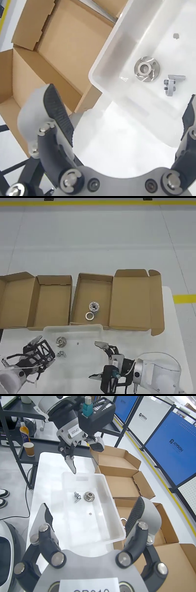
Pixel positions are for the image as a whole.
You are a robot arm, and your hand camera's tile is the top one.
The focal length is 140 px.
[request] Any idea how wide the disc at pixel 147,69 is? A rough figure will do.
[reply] 53mm
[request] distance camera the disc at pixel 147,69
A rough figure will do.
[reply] 292mm
